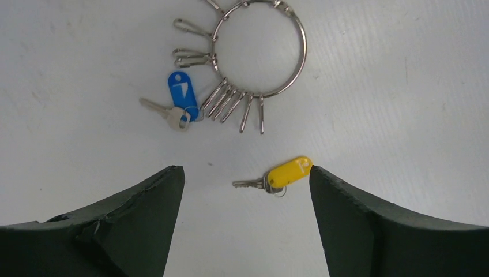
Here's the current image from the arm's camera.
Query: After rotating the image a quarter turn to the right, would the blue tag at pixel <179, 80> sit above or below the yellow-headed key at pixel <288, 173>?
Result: Above
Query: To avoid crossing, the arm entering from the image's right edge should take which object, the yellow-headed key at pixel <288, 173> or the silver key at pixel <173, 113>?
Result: The yellow-headed key
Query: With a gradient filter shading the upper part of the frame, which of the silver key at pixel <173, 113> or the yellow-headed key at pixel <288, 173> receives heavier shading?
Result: The silver key
